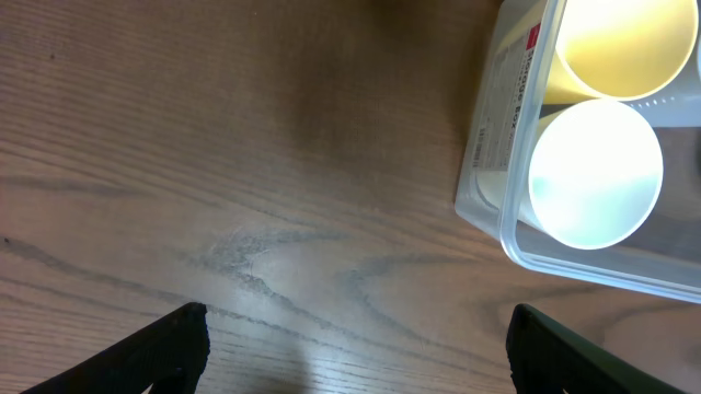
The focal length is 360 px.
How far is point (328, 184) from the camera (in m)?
0.258
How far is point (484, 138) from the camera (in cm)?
21.8
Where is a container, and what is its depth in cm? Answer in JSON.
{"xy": [648, 264], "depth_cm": 29.3}
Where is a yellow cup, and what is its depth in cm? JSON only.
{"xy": [627, 38], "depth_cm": 19.8}
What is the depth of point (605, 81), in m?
0.197
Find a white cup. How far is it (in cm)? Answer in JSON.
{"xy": [589, 196], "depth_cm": 19.2}
